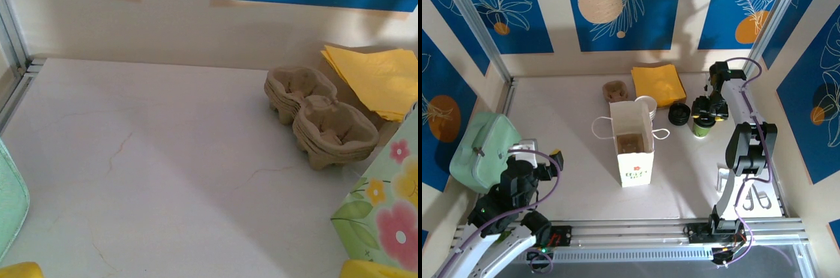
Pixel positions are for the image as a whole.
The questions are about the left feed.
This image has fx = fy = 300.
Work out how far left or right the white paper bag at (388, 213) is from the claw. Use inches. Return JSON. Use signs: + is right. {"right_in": 8.1}
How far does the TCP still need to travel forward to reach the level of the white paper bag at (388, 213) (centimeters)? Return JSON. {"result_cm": 18.4}
